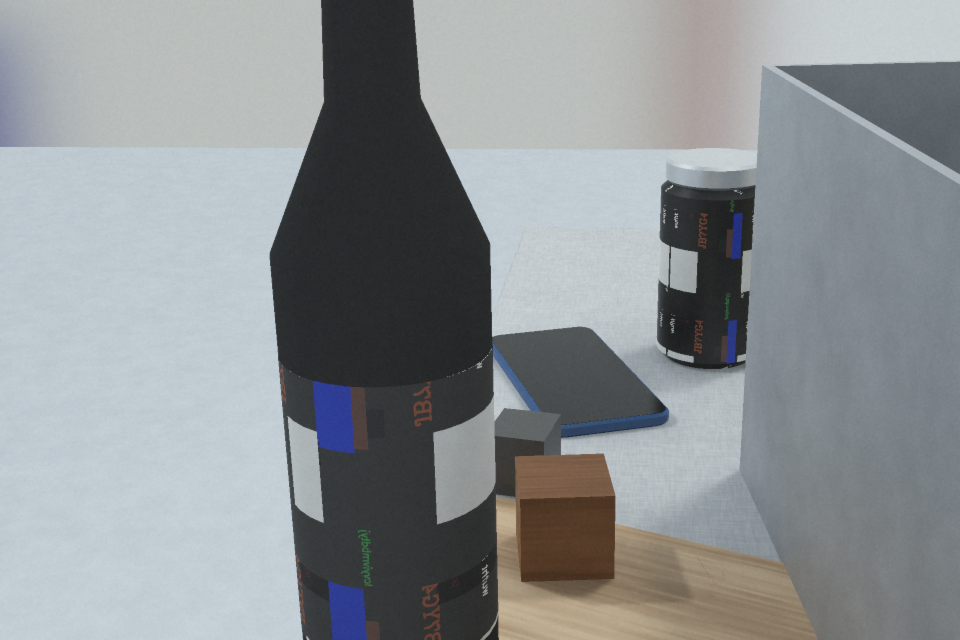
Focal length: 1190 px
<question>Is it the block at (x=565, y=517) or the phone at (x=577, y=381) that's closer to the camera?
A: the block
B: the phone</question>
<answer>A</answer>
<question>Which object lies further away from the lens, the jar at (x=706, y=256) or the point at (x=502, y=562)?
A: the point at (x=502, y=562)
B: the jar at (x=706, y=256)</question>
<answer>B</answer>
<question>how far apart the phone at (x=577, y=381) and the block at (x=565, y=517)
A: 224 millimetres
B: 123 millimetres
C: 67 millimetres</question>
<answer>A</answer>
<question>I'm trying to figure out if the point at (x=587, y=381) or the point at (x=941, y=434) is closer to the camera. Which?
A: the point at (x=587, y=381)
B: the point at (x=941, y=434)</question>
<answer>B</answer>
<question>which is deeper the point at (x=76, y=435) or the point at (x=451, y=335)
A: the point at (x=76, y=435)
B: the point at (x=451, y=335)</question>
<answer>A</answer>
